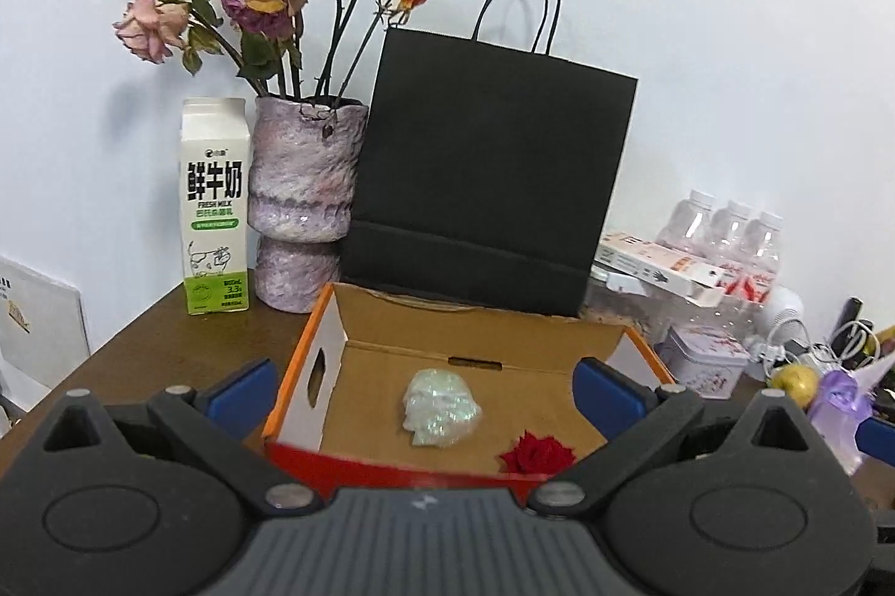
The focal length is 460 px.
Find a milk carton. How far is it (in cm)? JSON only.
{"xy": [215, 206], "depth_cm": 44.8}
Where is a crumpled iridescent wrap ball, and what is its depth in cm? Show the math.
Position in the image: (441, 407)
Opposite edges: (403, 407), (480, 409)
Apparent size = sqrt((480 - 403)^2 + (409 - 407)^2) = 77 px
Actual size ≈ 6.2 cm
Depth = focal length * actual size / apparent size = 460 * 6.2 / 77 = 37.0 cm
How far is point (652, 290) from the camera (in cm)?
46.3
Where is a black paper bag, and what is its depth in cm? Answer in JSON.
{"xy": [490, 182], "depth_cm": 45.4}
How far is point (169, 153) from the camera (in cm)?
60.3
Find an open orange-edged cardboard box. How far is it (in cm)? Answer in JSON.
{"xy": [329, 330], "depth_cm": 42.6}
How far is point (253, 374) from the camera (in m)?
0.121
